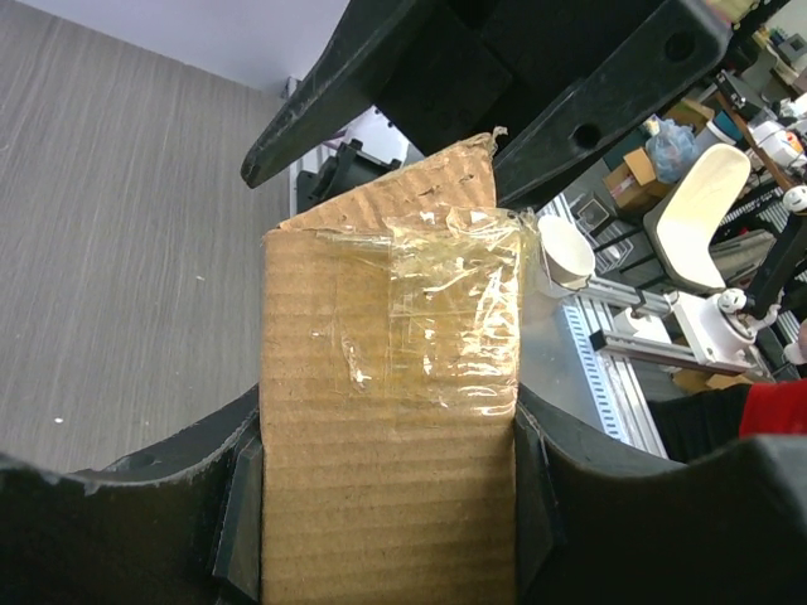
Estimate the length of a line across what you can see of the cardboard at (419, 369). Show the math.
Actual span ≈ 4.9 cm
Opposite edges: (261, 369), (516, 369)
Span in pixels = 516 - 261 = 255 px
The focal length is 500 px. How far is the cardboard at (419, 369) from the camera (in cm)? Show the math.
Depth = focal length · actual span / span in pixels = 500 · 4.9 / 255 = 9.6 cm
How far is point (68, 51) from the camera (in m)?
0.59
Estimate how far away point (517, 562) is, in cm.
9.5
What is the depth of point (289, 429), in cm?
8.7
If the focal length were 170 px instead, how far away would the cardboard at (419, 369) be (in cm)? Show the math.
Depth = focal length · actual span / span in pixels = 170 · 4.9 / 255 = 3.3 cm
